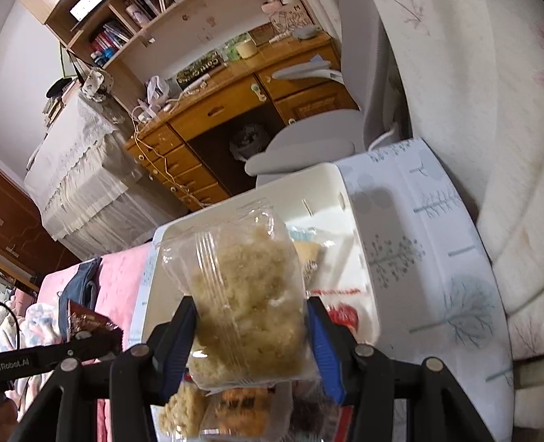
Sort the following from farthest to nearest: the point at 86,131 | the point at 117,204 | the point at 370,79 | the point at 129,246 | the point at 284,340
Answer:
the point at 129,246 > the point at 117,204 > the point at 86,131 > the point at 370,79 > the point at 284,340

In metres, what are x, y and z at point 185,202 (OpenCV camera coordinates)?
(-0.554, -0.125, 1.546)

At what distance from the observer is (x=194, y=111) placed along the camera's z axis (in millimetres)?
1048

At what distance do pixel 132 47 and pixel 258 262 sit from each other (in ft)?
5.721

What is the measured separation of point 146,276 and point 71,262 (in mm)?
3135

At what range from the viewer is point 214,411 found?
0.234 metres

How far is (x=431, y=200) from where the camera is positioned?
32.2cm

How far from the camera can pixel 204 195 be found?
149.6cm

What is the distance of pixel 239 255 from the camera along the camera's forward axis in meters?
0.106

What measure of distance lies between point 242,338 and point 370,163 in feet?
1.317

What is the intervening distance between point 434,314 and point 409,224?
133 mm

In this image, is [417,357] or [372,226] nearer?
[417,357]

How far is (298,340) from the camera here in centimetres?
9.8

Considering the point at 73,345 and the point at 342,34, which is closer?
the point at 73,345

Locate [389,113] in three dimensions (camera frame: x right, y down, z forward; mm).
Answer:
(278, -254, 506)

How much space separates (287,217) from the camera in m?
0.412

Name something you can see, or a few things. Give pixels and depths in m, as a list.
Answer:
- orange-brown snack pack (238, 417): 0.214 m

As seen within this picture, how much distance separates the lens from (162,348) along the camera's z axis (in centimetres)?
6.9
